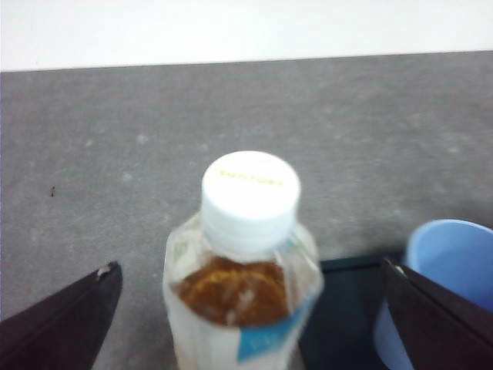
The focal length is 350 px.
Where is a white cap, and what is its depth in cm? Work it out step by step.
Position in the image: (250, 188)
Endpoints: (248, 253), (252, 151)
Size in pixels = sqrt((252 - 248)**2 + (253 - 151)**2) = 102 px
Actual size ~ 3.2 cm
Distance from the camera = focal length * actual size / size in pixels = 350 * 3.2 / 102 = 11.0 cm
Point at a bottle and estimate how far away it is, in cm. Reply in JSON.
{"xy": [243, 281], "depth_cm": 11.6}
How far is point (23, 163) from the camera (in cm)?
41.0
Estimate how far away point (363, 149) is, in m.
0.47
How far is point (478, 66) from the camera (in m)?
0.67
